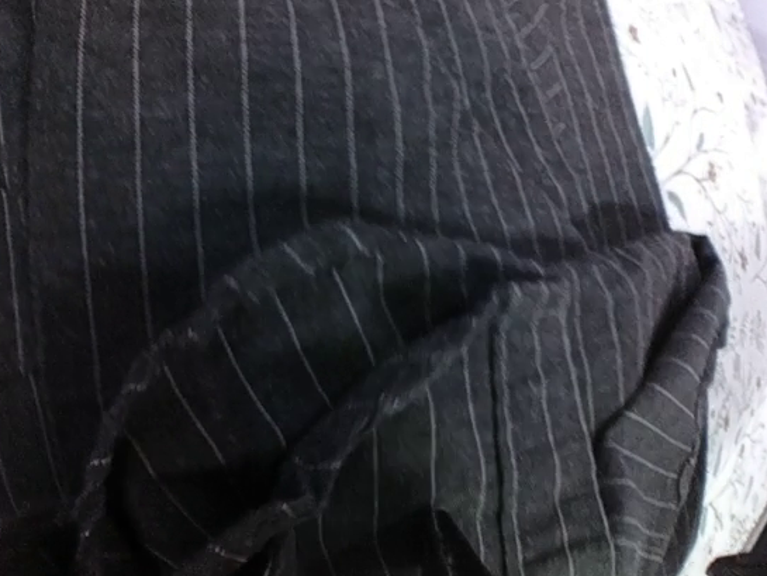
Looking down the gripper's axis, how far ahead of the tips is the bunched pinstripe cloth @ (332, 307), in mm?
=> 23 mm forward.
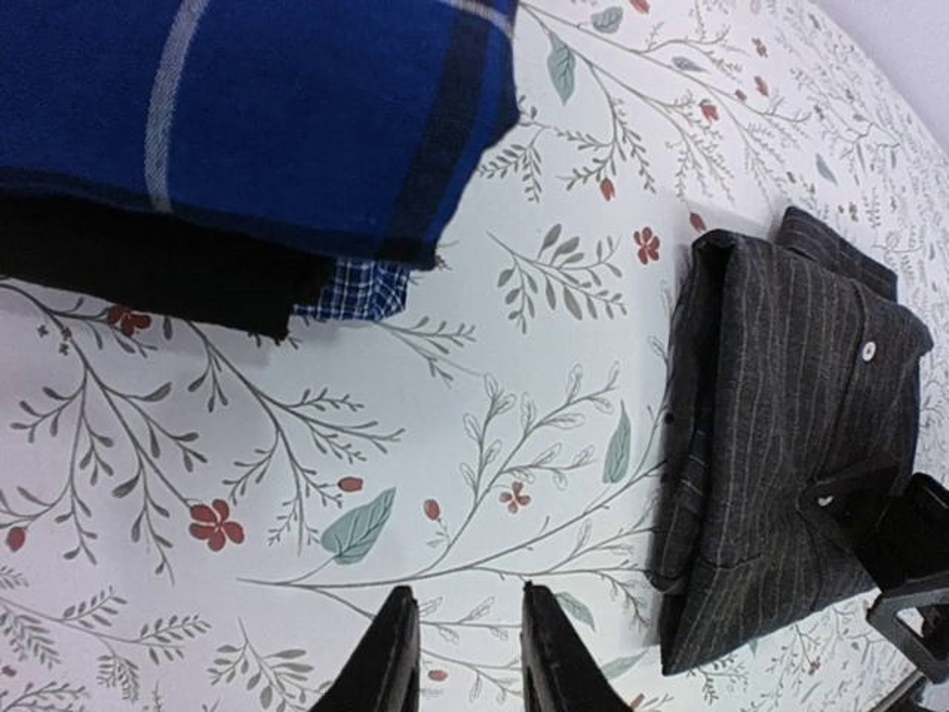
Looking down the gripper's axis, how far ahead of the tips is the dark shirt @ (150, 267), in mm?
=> 22 mm forward.
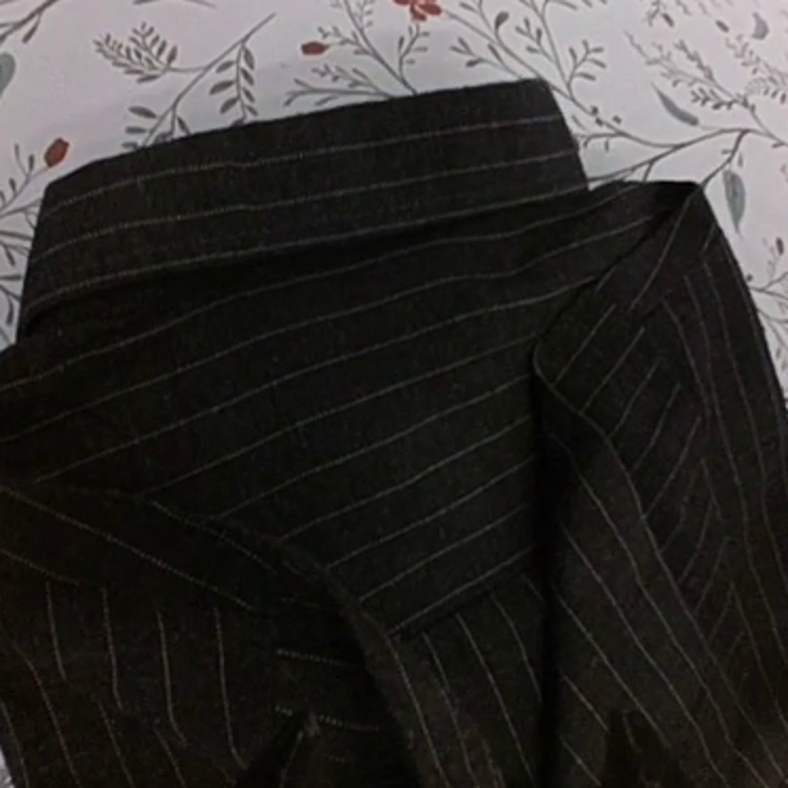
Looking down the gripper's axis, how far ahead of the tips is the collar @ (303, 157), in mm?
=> 114 mm forward.
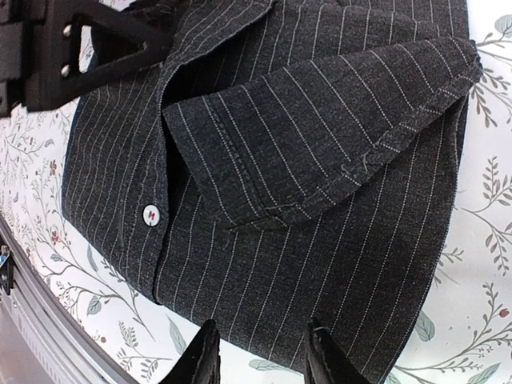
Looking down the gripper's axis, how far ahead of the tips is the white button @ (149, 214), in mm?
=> 66 mm forward.
